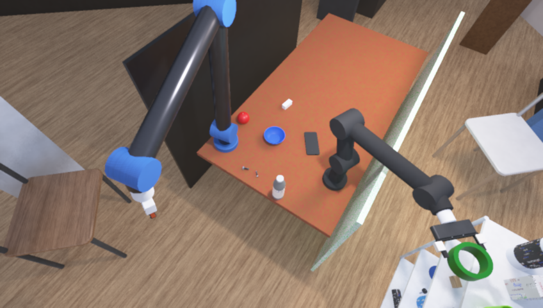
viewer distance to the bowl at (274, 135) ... 4.8 ft
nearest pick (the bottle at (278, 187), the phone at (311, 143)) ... The bottle
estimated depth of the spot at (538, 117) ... 6.5 ft
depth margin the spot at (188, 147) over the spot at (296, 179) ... 1.4 ft
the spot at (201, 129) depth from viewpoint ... 5.8 ft
